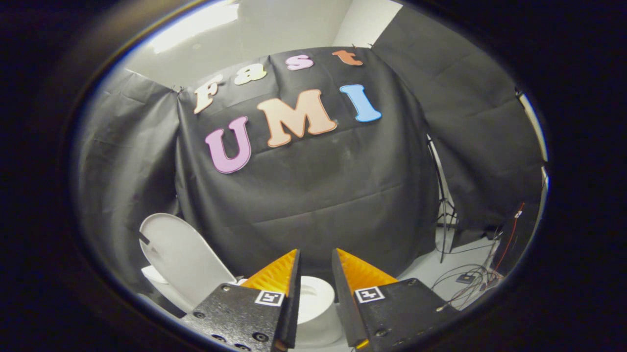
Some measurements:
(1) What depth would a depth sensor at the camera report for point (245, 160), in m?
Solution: Approx. 0.721m
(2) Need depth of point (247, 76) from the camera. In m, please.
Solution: Approx. 0.763m
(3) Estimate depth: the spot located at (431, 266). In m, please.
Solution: Approx. 0.737m
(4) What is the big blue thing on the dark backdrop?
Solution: A letter I
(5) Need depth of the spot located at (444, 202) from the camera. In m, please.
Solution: Approx. 0.862m
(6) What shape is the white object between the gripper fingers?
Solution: Round
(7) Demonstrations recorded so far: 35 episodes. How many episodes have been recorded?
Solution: 35 episodes have been recorded so far.
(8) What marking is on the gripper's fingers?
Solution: Each finger has a square black-and-white marker tag on it.
